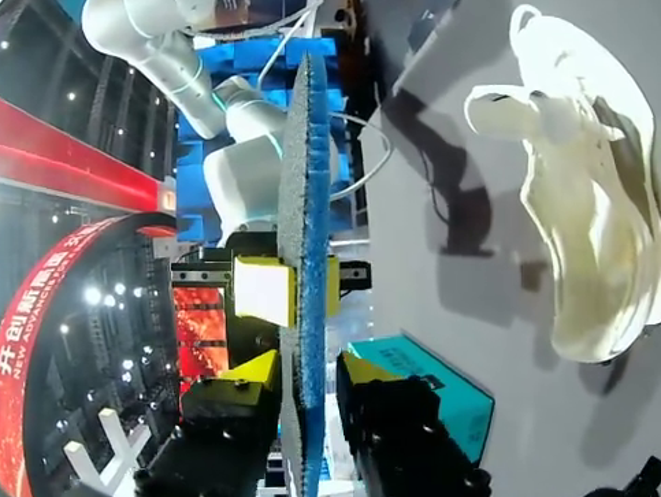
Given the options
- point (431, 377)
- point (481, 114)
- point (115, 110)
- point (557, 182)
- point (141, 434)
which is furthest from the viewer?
point (115, 110)

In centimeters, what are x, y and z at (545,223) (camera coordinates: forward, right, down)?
(15.9, 14.8, -1.7)

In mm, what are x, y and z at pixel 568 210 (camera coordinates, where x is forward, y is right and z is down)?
(158, 176, -28)

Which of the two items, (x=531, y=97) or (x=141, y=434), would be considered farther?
(x=141, y=434)

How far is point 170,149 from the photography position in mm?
6350

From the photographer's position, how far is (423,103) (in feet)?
1.617

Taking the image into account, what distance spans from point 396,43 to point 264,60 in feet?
3.873

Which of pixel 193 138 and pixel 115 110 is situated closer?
pixel 193 138

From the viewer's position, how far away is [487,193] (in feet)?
1.165

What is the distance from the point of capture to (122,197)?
433.4 cm

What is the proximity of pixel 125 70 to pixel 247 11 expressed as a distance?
3.057 metres

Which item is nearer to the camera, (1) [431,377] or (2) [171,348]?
(1) [431,377]

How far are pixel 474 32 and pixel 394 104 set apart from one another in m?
0.336

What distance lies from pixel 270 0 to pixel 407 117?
648.2cm

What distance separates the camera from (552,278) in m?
0.248

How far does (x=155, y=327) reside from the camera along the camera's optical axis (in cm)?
585.4

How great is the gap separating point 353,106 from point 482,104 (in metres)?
3.260

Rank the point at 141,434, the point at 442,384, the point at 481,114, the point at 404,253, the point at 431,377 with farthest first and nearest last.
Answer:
1. the point at 141,434
2. the point at 404,253
3. the point at 431,377
4. the point at 442,384
5. the point at 481,114

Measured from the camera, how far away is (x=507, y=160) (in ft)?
1.001

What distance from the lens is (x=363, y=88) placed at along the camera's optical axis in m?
2.784

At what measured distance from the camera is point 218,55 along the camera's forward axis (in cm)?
201.2

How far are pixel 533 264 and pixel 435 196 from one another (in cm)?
25.6

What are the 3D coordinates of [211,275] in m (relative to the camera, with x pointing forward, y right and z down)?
(0.180, -0.079, 0.018)
